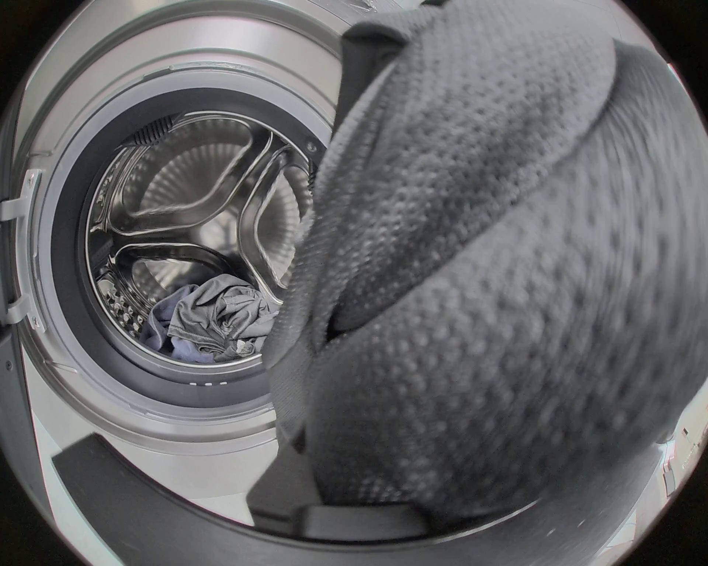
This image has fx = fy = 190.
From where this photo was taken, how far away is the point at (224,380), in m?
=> The point at (224,380) sits about 0.198 meters away.
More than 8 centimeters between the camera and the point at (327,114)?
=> yes
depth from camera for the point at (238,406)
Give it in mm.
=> Maybe 174 millimeters.
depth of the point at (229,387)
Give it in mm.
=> Depth: 191 millimeters.
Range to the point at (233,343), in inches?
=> It's roughly 9.9 inches from the lens.
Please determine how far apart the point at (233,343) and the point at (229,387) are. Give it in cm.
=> Somewhere around 7.5 centimeters.
